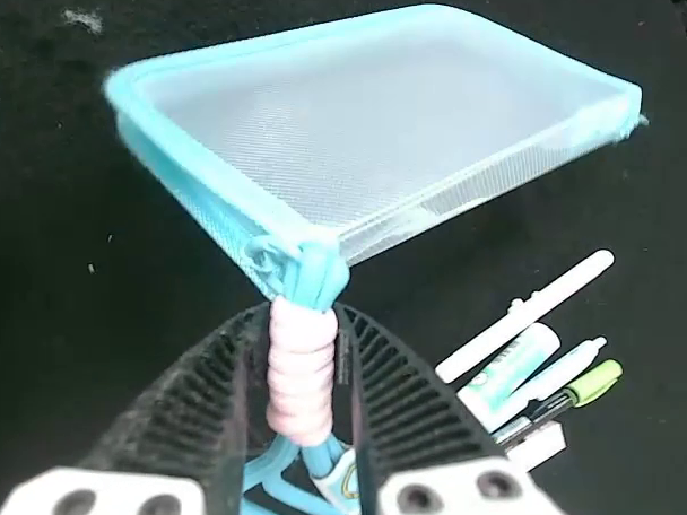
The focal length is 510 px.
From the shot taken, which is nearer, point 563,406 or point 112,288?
point 112,288

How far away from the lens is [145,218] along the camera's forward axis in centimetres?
24.5

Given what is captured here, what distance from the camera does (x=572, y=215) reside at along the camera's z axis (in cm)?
33.0

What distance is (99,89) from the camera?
0.241 m

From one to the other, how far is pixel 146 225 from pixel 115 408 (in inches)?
3.38

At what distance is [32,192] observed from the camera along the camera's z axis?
22.9cm

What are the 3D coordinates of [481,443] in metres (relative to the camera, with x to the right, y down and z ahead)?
(0.024, 0.032, 0.090)

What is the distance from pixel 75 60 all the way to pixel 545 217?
275 mm

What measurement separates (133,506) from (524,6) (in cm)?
35.3

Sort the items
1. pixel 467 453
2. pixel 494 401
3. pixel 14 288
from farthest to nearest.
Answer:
pixel 494 401, pixel 14 288, pixel 467 453

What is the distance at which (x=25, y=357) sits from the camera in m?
0.225

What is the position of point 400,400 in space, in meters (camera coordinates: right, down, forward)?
(0.011, 0.028, 0.099)

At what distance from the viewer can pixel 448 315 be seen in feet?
0.975

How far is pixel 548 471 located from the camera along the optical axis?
0.313 m

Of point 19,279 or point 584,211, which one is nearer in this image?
point 19,279

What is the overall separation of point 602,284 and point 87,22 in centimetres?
33.1

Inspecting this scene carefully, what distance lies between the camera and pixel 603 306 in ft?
1.097
